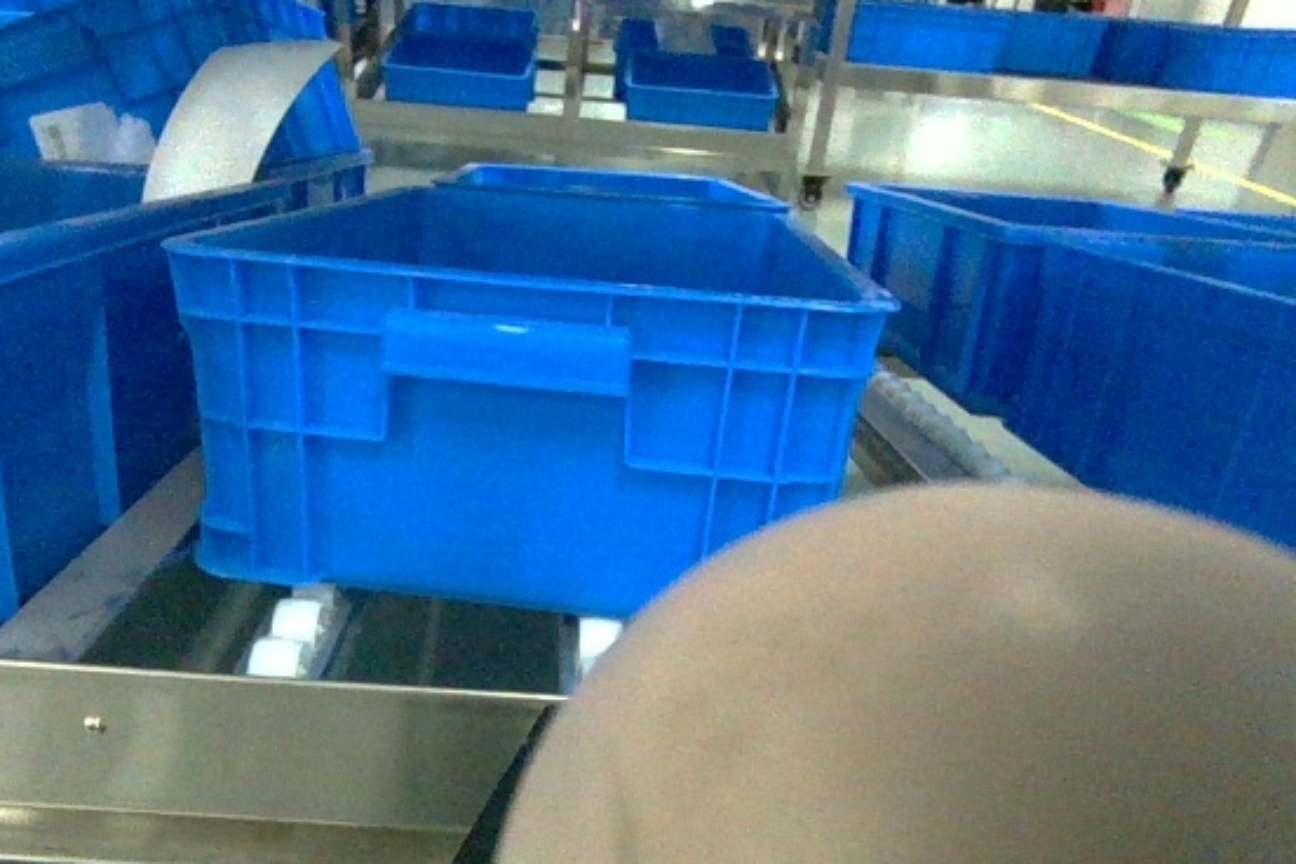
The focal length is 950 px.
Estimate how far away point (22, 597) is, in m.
0.411
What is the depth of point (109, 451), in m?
0.468
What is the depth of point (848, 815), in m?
0.065
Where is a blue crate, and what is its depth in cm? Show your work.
Pixel: (463, 405)
Endpoints: (198, 376), (854, 423)
Size in the image = √((854 − 198)² + (423 − 376)²) = 658 px
Real size ≈ 29.2 cm
Depth = focal length × real size ÷ size in the image = 950 × 29.2 ÷ 658 = 42.2 cm
